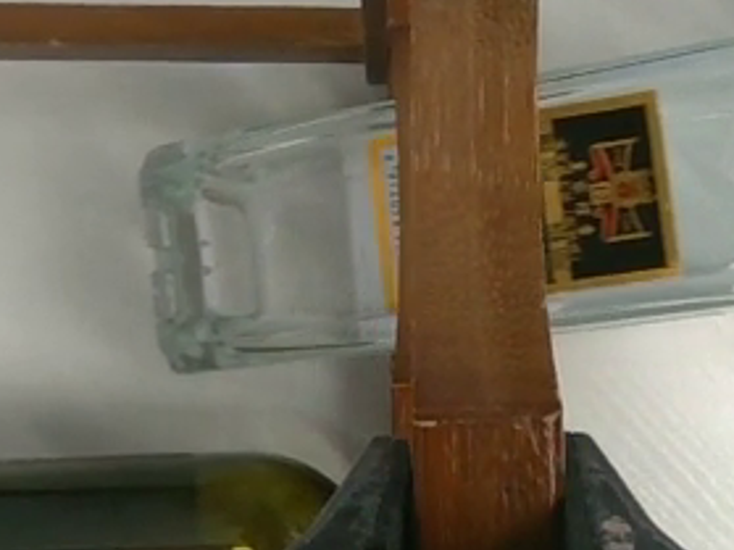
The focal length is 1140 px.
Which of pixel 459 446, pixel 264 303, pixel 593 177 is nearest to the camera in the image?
pixel 459 446

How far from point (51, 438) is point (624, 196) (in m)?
0.204

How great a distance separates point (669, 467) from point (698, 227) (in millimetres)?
131

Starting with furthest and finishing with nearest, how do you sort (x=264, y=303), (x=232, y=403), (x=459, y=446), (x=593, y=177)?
(x=232, y=403) → (x=264, y=303) → (x=593, y=177) → (x=459, y=446)

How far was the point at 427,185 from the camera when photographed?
13.2 centimetres

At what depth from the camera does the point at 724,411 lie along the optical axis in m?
0.367

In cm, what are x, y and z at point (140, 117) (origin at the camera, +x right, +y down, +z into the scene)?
(-7.1, -5.0, 37.6)

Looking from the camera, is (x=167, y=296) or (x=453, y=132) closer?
(x=453, y=132)

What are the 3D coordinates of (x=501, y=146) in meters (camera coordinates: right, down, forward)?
(0.016, -0.015, 0.130)

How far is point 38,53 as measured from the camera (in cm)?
35.9

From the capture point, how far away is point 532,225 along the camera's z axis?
12.9 centimetres

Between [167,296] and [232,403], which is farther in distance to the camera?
[232,403]

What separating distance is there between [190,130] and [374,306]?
118mm

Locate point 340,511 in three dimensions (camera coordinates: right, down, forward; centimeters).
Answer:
(-0.2, 2.3, 10.8)

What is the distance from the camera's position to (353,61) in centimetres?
36.1

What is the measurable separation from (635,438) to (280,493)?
12.6 cm

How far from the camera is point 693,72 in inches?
10.43

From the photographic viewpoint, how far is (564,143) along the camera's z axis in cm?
26.8

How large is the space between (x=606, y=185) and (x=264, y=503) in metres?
0.125

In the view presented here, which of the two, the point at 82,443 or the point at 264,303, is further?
the point at 82,443

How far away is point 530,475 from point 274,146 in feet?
0.633

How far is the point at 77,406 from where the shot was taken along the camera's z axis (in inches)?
14.62

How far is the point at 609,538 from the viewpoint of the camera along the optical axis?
0.329 feet
